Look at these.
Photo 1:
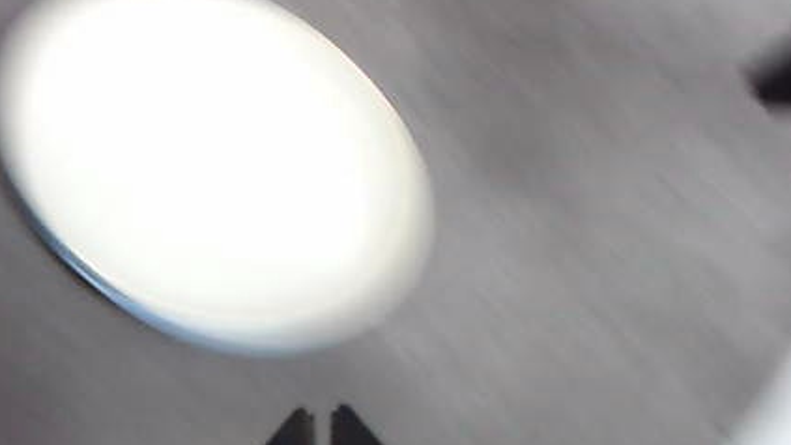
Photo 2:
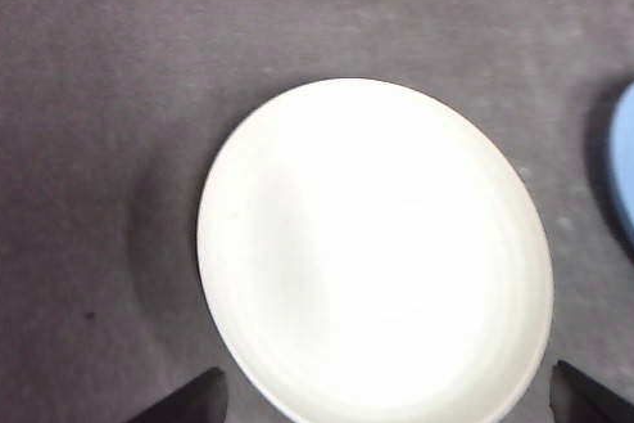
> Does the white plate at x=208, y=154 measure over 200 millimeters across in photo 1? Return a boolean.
true
